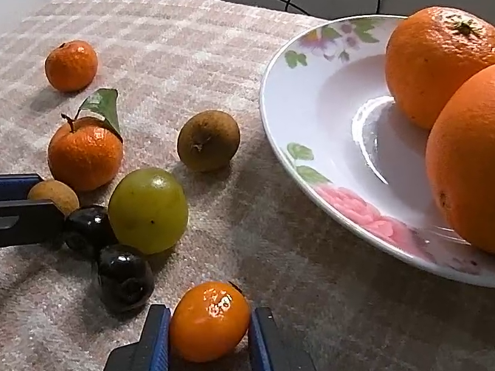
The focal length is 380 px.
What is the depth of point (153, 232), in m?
0.143
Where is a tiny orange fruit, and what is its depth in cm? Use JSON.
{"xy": [72, 62], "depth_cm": 23.2}
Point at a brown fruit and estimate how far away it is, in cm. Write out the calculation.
Location: (207, 145)
Edge pixels: (177, 141), (239, 141)
Span in the image = 239 - 177 = 62 px
Physical span ~ 2.8 cm
Depth = focal length * physical span / span in the image = 380 * 2.8 / 62 = 17.2 cm
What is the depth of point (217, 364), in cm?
12.4
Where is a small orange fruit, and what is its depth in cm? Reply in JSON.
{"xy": [210, 317], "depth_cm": 11.3}
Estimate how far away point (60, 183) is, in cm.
16.5
